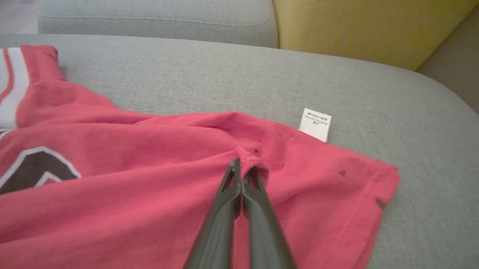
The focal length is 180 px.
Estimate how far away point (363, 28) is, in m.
0.325
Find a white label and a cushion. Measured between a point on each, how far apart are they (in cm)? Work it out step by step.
White label: at (315, 120), depth ≈ 17.3 cm
Cushion: at (403, 121), depth ≈ 19.9 cm
Gap across the image ≈ 11.0 cm
Depth gap = 19.9 − 17.3 = 2.6 cm
Distance = √(gap across the image² + depth gap²) = √(11.0² + 2.6²) = 11.3 cm
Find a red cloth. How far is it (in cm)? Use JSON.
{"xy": [115, 219], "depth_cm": 9.7}
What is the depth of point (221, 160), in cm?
11.8
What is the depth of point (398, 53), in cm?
36.2
